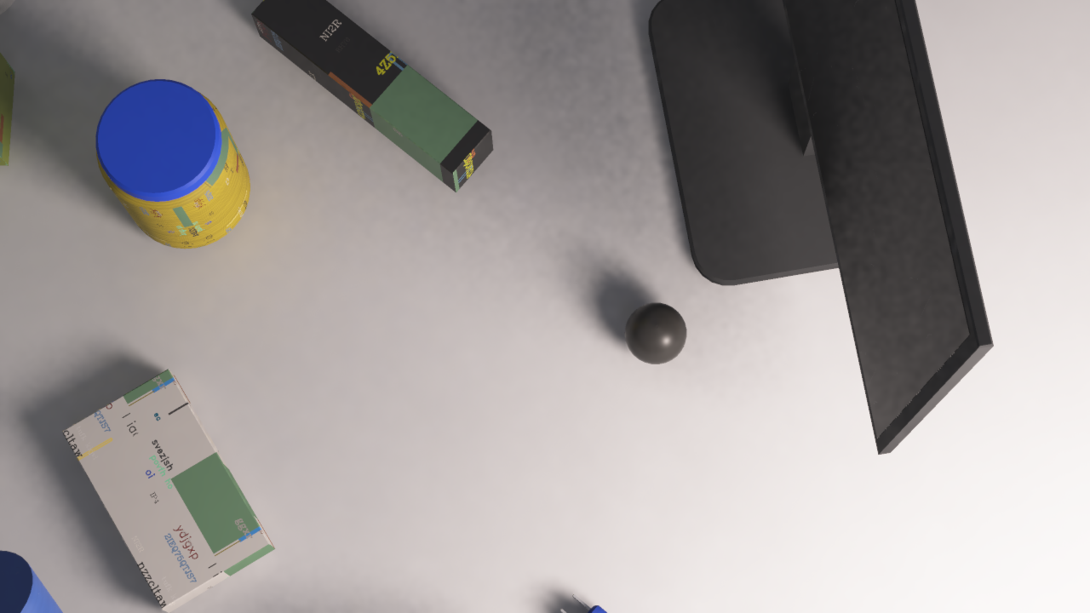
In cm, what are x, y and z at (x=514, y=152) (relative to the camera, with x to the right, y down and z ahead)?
(-2.2, -11.0, 147.3)

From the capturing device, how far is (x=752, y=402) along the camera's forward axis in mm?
1430

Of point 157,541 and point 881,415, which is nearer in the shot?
point 881,415

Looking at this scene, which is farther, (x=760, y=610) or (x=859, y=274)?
(x=760, y=610)

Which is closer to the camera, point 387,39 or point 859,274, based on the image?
point 859,274

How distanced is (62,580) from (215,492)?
123mm

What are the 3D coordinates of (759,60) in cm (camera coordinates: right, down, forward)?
(15.3, -17.6, 147.8)

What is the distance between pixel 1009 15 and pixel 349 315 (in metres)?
0.523

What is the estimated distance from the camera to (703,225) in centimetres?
145.0

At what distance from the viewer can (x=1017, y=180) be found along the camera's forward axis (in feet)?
4.811

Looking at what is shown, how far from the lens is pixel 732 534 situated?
140.9cm

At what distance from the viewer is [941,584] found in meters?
1.400

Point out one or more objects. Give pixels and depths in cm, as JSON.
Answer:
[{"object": "jar", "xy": [172, 163], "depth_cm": 134.2}]

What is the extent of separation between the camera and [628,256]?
4.773ft

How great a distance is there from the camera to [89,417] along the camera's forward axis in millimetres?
1404

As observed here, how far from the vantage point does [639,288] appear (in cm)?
145.0

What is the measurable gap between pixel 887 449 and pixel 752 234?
21.8cm

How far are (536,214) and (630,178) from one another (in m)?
0.072
